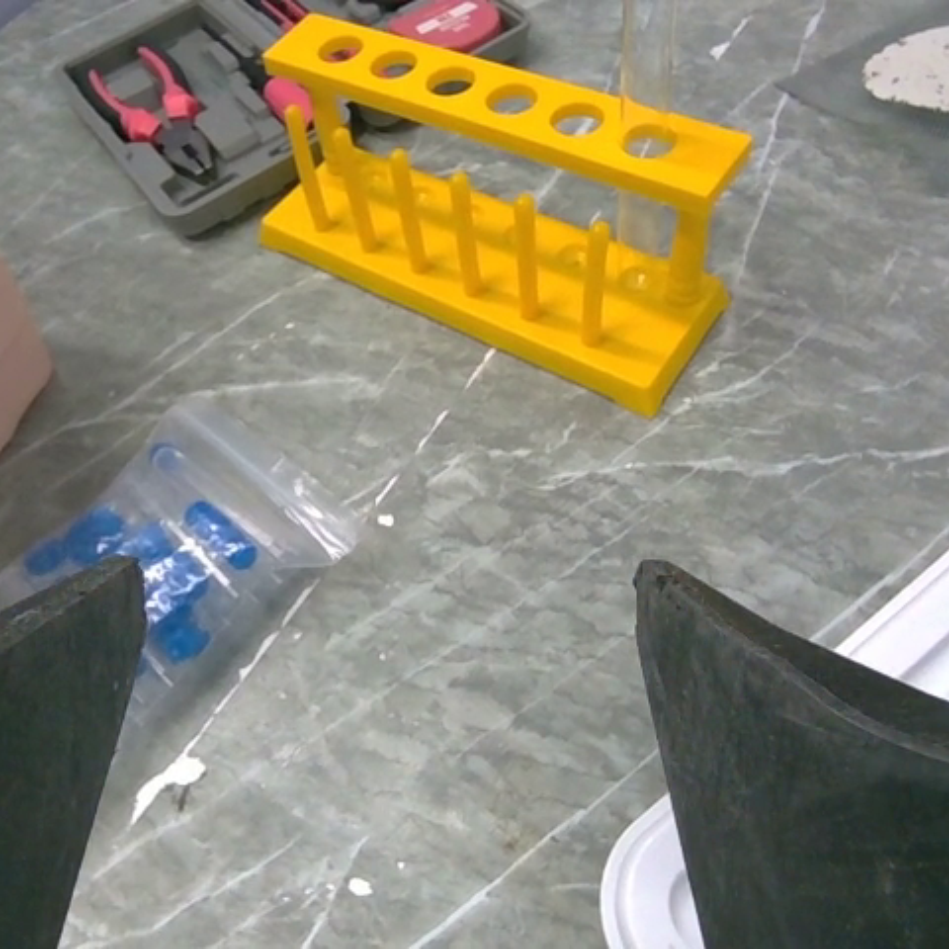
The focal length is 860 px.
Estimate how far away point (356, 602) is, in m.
0.35
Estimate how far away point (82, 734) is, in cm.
12.2
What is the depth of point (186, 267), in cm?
47.1
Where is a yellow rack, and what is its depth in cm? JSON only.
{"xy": [487, 265], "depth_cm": 41.2}
